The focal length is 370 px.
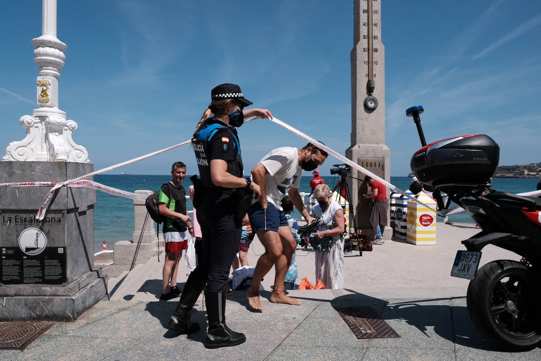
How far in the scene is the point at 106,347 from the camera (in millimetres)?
2678

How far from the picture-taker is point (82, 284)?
3.46 meters

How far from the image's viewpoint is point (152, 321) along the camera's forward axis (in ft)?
10.2

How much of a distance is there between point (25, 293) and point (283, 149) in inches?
106

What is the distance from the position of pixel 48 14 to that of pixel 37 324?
2.83 metres

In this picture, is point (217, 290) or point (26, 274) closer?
point (217, 290)

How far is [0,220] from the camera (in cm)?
329

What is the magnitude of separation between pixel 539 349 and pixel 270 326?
77.3 inches

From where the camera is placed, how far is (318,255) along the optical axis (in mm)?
5457

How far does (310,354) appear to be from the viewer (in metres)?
2.54

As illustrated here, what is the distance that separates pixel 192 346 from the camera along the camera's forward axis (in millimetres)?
2674

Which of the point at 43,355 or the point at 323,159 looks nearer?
the point at 43,355

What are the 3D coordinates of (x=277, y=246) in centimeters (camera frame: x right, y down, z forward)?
(7, 64, 359)

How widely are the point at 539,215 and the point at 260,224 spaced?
2221 millimetres

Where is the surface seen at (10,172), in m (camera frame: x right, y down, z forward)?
(-2.32, -0.08, 3.28)

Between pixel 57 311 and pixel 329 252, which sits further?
pixel 329 252

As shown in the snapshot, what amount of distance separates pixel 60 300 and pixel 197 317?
3.87 feet

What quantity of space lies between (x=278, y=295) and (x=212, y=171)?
1667 millimetres

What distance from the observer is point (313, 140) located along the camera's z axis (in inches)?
150

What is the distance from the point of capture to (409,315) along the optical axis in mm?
3260

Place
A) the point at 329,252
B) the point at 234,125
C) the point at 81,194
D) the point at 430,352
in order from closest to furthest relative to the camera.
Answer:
the point at 430,352, the point at 234,125, the point at 81,194, the point at 329,252

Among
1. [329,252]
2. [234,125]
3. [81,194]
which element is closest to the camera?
[234,125]

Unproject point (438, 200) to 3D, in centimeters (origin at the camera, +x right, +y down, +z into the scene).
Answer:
(141, 17, 308)
